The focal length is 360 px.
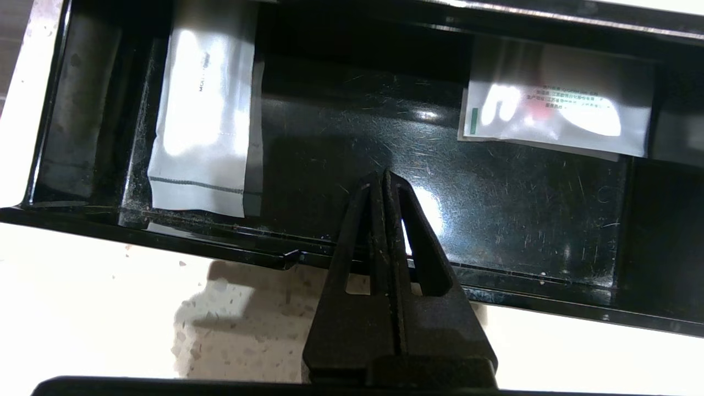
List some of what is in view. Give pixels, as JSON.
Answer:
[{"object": "drawer", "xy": [495, 220]}]

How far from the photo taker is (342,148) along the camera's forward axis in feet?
0.488

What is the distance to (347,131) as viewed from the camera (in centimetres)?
14.8
